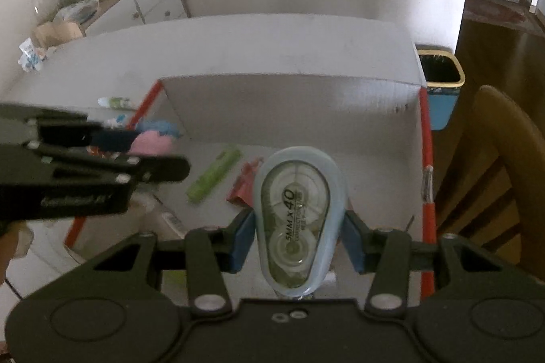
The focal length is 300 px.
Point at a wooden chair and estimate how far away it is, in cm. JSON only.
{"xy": [518, 178], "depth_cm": 28.8}
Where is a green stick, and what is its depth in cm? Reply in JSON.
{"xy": [213, 176], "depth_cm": 32.3}
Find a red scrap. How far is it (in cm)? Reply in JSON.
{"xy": [243, 184], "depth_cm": 29.9}
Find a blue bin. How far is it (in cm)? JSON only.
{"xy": [442, 86], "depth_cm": 100.9}
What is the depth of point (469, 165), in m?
0.430
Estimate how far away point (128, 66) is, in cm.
53.7
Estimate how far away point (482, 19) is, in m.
1.828
